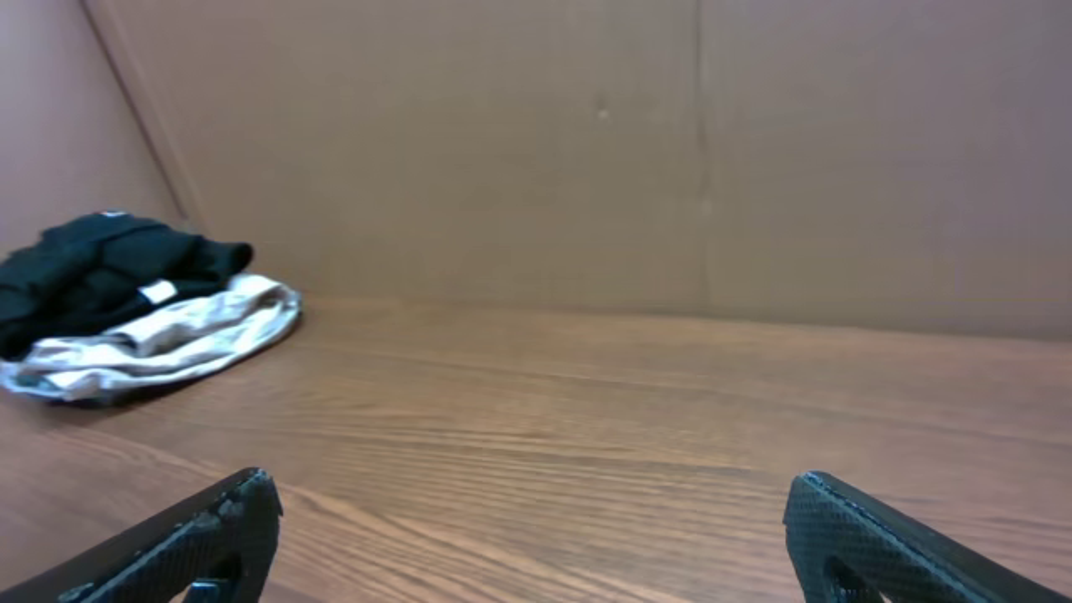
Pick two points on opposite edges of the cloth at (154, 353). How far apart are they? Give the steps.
Real size ≈ 7.7 cm
Opposite edges: (143, 317), (164, 382)
Size in pixels = sqrt((164 - 143)^2 + (382 - 317)^2) = 68 px
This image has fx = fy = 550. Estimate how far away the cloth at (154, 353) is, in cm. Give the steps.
Depth = focal length * real size / size in pixels = 550 * 7.7 / 68 = 62.3 cm
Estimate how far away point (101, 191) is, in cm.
85.1
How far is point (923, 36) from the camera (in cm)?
45.2
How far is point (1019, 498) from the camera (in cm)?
33.4
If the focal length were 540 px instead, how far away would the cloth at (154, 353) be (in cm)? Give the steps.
Depth = focal length * real size / size in pixels = 540 * 7.7 / 68 = 61.1 cm
